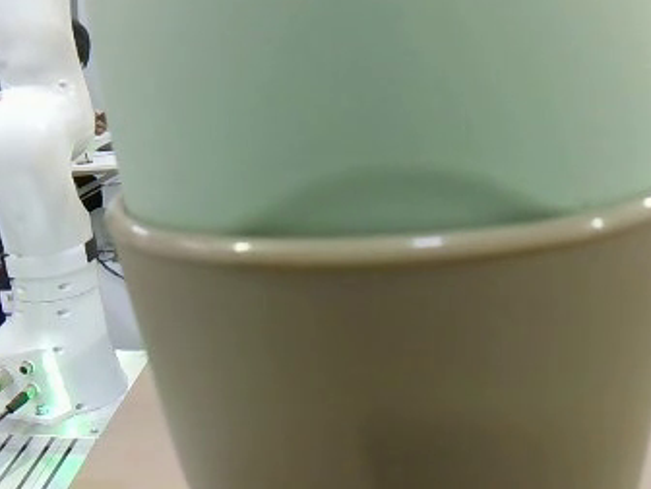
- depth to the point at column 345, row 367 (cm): 6
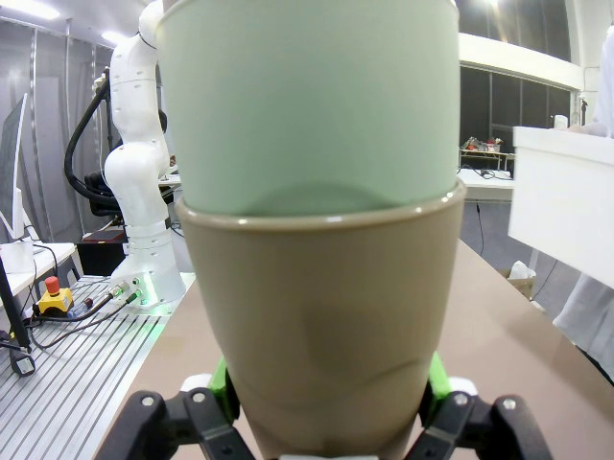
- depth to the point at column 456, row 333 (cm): 45
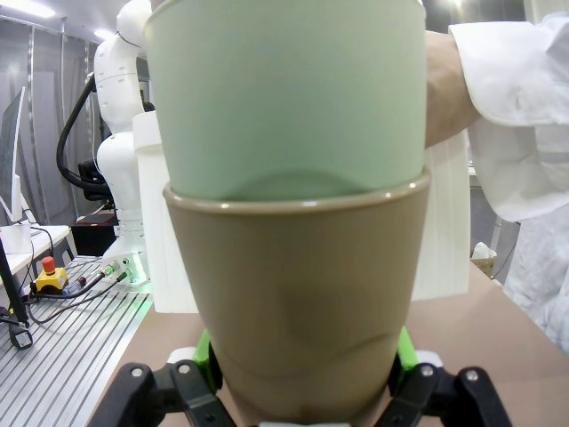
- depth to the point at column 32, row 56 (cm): 251
